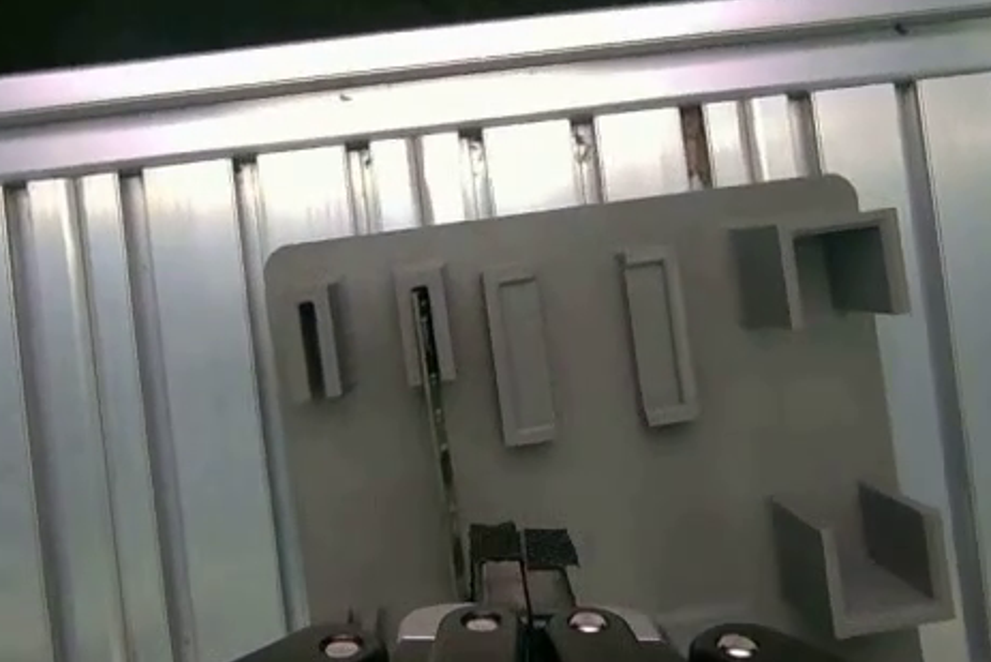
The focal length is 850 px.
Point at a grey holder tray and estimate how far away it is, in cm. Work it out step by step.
Position in the image: (662, 371)
Endpoints: (295, 498), (886, 423)
Size in pixels = sqrt((886 - 295)**2 + (498 - 423)**2) = 596 px
Actual size ~ 20.6 cm
Depth = focal length * actual size / size in pixels = 850 * 20.6 / 596 = 29.4 cm
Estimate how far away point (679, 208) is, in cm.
29.4
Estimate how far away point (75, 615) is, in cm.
28.8
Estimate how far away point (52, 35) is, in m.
1.111
